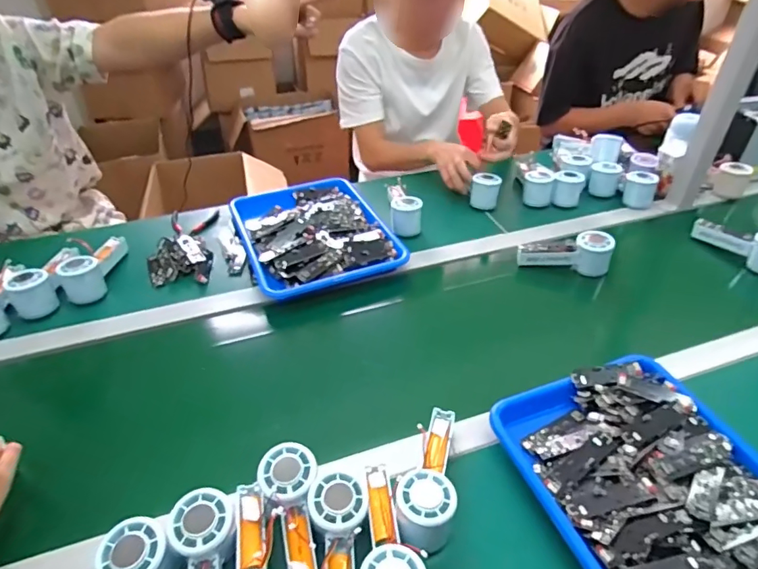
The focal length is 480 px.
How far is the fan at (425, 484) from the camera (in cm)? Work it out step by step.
Opposite edges: (433, 408), (432, 554)
True size ≈ 15.5 cm
Size in pixels = √((433 - 432)² + (554 - 408)²) = 146 px
Distance = focal length × true size / size in pixels = 480 × 15.5 / 146 = 51.0 cm
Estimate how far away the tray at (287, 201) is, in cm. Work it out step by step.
Opposite edges: (254, 282), (404, 244)
True size ≈ 28.6 cm
Size in pixels = √((404 - 254)² + (282 - 244)²) = 155 px
Distance = focal length × true size / size in pixels = 480 × 28.6 / 155 = 88.6 cm
